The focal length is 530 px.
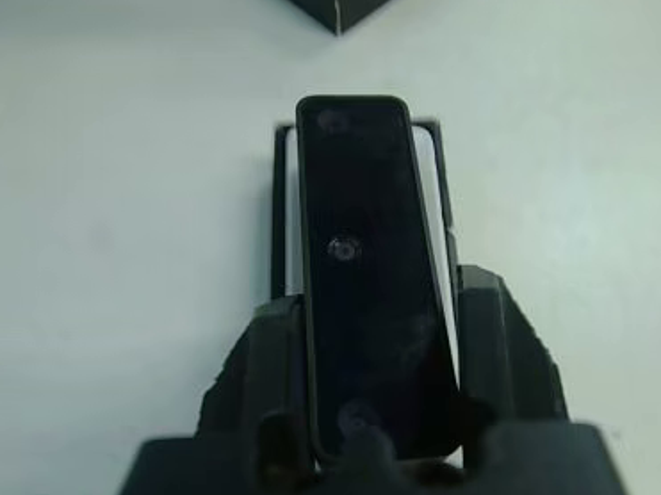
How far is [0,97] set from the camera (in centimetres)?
20.2

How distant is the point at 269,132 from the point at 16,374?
106 mm

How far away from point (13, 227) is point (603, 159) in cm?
19.2

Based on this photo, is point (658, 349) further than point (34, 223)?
No

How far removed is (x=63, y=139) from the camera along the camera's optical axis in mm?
192

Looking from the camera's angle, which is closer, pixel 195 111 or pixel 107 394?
pixel 107 394

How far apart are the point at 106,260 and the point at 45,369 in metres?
0.036

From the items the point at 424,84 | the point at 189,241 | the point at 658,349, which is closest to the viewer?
the point at 658,349

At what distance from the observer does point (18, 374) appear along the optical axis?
0.153 meters

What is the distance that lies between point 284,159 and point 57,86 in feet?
0.335

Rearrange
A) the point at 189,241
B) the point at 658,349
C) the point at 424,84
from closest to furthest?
the point at 658,349
the point at 189,241
the point at 424,84

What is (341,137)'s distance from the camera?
0.130 m

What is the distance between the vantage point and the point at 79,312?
0.528ft

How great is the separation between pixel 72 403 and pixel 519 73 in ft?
0.596

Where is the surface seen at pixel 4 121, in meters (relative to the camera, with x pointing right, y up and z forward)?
(-0.110, 0.042, 0.197)

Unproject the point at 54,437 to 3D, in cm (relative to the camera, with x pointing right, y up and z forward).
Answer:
(-7.4, -5.1, 14.4)

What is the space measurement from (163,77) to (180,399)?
0.117 meters

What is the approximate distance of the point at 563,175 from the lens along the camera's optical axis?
174mm

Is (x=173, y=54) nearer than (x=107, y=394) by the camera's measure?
No

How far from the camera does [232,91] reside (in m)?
0.198

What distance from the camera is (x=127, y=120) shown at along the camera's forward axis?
0.637 feet

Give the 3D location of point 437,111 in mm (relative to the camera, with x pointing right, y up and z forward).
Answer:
(38, 47, 190)

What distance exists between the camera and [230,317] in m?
0.157
